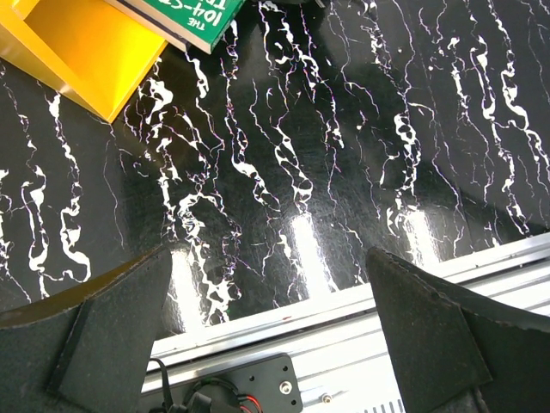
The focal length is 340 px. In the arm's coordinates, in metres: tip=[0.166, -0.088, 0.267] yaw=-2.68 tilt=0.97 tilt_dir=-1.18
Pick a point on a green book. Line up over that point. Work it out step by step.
Green book: at (195, 21)
Spot straight below the gripper: (251, 247)
Gap right in the picture: about -0.070 m
Gap up in the picture: about 0.250 m
Picture right, in the arm's axes = (cos(yaw), sin(yaw)) = (cos(-2.68), sin(-2.68)) = (-0.895, -0.445)
Picture up, in the arm's axes = (-sin(yaw), cos(yaw)) = (0.445, -0.895)
Move = gap right * picture right + gap up * picture up = -0.070 * (-0.895, -0.445) + 0.250 * (0.445, -0.895) = (0.174, -0.193) m
Goal = tip + move = (0.166, -0.088) + (0.174, -0.193) = (0.340, -0.281) m
Length of the move = sqrt(0.174^2 + (-0.193)^2) = 0.260 m
Lined up before moving (within 0.02 m)? 0.260 >= 0.02, so no
